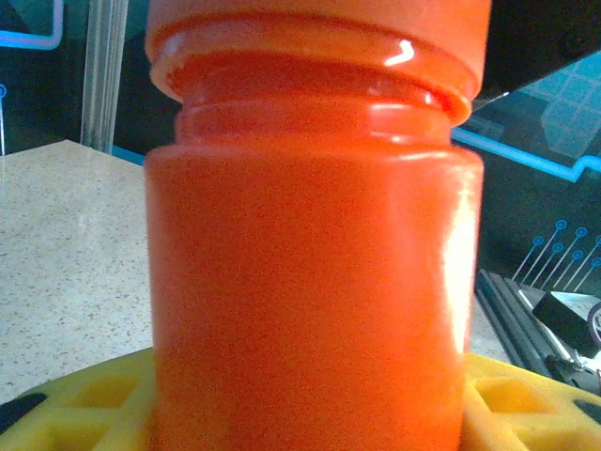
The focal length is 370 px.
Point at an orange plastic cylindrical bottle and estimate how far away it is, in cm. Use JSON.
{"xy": [311, 281], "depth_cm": 4.6}
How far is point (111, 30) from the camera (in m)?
0.57
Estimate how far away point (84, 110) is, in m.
0.61
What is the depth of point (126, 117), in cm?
64.0
